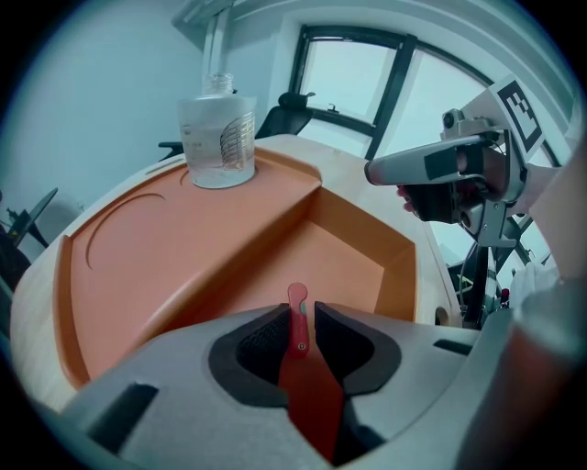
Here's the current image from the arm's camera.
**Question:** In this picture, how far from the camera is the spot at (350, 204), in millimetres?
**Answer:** 147mm.

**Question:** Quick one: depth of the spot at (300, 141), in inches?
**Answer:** 23.9in.

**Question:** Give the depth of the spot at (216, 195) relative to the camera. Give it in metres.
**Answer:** 0.102m.

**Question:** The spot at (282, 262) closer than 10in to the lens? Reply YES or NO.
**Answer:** YES.

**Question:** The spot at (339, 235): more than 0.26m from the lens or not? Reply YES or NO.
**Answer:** NO.

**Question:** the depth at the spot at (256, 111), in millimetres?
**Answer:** 1007mm.

